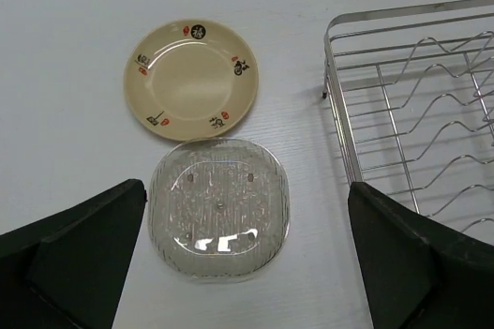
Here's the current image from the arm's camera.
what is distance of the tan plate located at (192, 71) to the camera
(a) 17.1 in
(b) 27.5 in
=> a
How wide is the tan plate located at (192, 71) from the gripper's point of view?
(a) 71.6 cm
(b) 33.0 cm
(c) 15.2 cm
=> c
